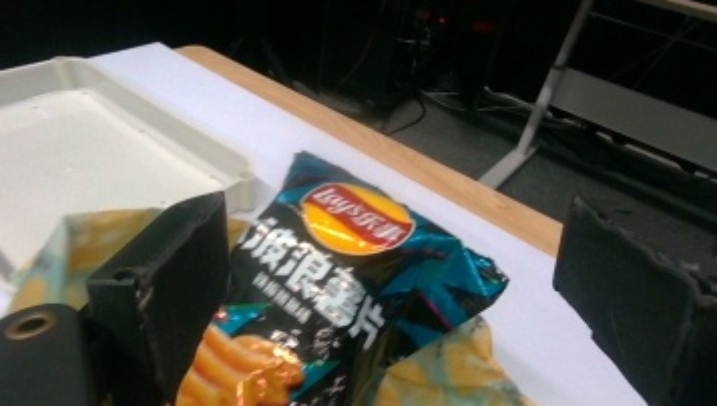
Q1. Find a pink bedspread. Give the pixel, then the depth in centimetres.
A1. This photo doesn't show any pink bedspread.

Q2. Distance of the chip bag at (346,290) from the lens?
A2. Maybe 21.4 cm.

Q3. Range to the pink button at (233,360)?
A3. I don't see the pink button anywhere in the frame.

